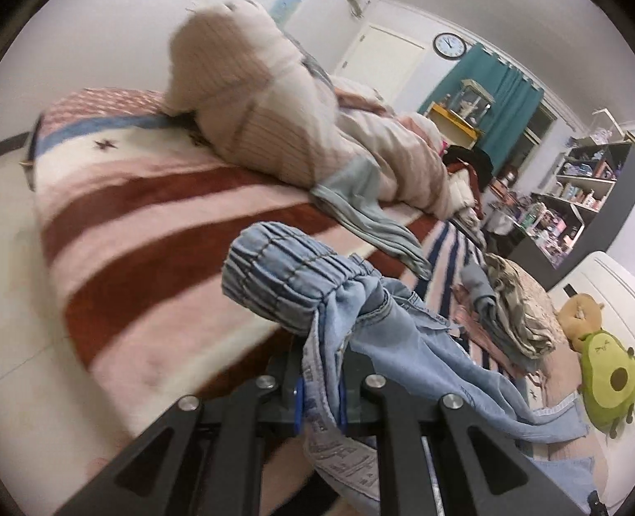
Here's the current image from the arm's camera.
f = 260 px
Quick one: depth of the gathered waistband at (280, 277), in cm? 10
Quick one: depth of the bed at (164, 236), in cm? 24
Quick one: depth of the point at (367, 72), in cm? 262
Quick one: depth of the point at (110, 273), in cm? 18
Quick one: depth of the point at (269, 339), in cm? 23
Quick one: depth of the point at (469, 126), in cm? 211
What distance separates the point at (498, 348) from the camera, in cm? 43
